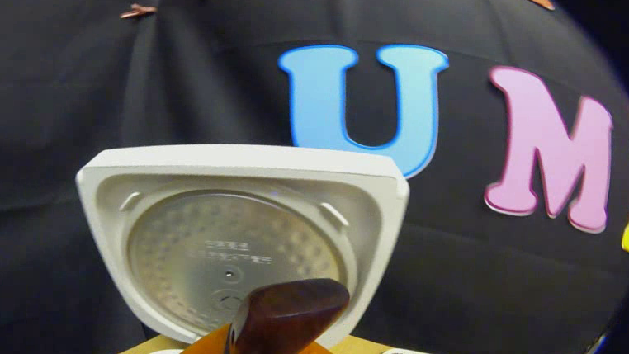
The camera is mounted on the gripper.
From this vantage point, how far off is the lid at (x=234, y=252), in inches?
Seen from the camera, the lid at (x=234, y=252) lies at a depth of 7.2 in.
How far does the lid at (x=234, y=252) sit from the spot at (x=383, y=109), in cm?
The spot at (x=383, y=109) and the lid at (x=234, y=252) sit about 38.1 cm from each other.
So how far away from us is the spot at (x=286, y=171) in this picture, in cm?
Looking through the camera, the spot at (x=286, y=171) is about 15.2 cm away.
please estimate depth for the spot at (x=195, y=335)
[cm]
The spot at (x=195, y=335) sits 19.7 cm from the camera.
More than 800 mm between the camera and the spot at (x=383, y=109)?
no
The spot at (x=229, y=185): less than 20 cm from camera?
yes
